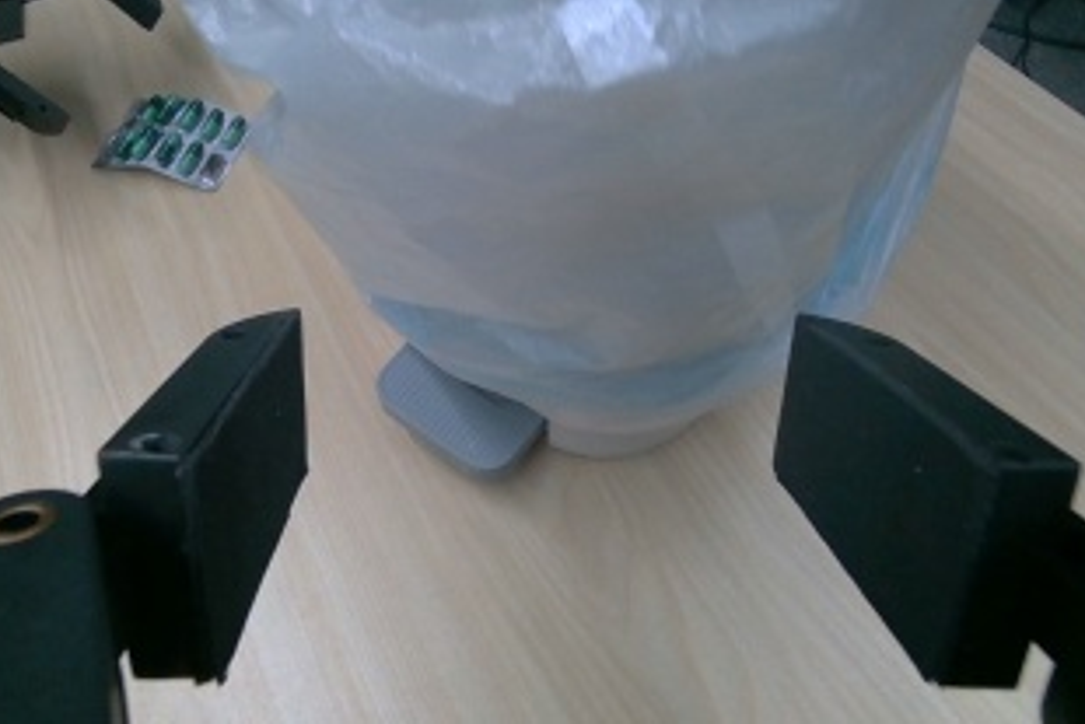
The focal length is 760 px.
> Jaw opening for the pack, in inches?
Approximately 2.9 in
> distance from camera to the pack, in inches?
Approximately 16.7 in
